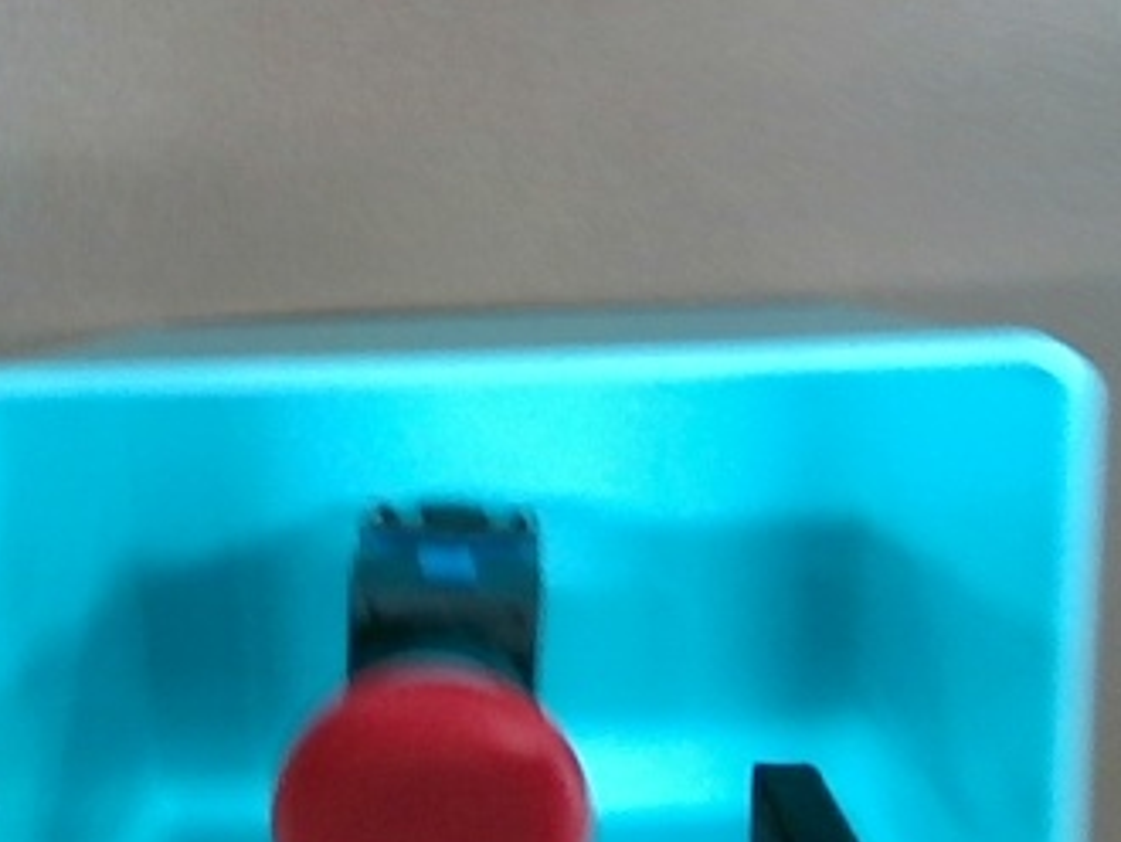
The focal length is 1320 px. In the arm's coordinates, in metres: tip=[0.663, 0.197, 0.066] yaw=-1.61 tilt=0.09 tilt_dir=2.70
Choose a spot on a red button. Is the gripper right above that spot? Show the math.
Red button: at (433, 830)
Where the gripper would land: (369, 800)
Gap right in the picture ≈ 0.009 m
Gap up in the picture ≈ 0.002 m
Picture right, in the arm's axes = (cos(yaw), sin(yaw)) = (cos(-1.61), sin(-1.61)) = (-0.039, -0.999)
Picture up, in the arm's axes = (-sin(yaw), cos(yaw)) = (0.999, -0.039)
Move = gap right · picture right + gap up · picture up = 0.009 · (-0.039, -0.999) + 0.002 · (0.999, -0.039) = (0.002, -0.009) m
Target = tip + move = (0.663, 0.197) + (0.002, -0.009) = (0.665, 0.188) m
Distance to move = √(0.002² + (-0.009)²) = 0.009 m
Lined up (within 0.02 m)? 0.009 < 0.02, so yes
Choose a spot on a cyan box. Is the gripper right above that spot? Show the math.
Cyan box: at (5, 599)
Where the gripper would land: (369, 800)
Gap right in the picture ≈ -0.052 m
Gap up in the picture ≈ 0.019 m
Picture right, in the arm's axes = (cos(yaw), sin(yaw)) = (cos(-1.61), sin(-1.61)) = (-0.039, -0.999)
Picture up, in the arm's axes = (-sin(yaw), cos(yaw)) = (0.999, -0.039)
Move = gap right · picture right + gap up · picture up = -0.052 · (-0.039, -0.999) + 0.019 · (0.999, -0.039) = (0.021, 0.051) m
Target = tip + move = (0.663, 0.197) + (0.021, 0.051) = (0.684, 0.248) m
Distance to move = √(0.021² + 0.051²) = 0.055 m
Lined up (within 0.02 m)? 0.055 ≥ 0.02, so no
